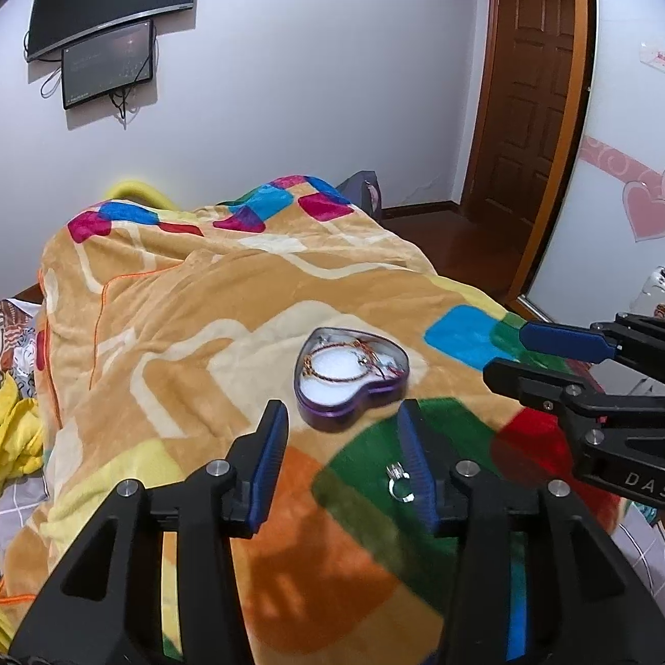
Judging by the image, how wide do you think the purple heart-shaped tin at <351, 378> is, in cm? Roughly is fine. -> Looks like 10 centimeters.
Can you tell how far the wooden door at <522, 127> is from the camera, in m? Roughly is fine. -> Estimated at 1.38 meters.
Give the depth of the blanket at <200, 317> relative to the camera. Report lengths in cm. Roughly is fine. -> About 33 centimeters.
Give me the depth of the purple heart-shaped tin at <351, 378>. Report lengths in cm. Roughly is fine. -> Approximately 27 centimeters.
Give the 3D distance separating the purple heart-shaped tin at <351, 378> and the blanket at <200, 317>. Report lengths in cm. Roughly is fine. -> Best guess: 19 centimeters.
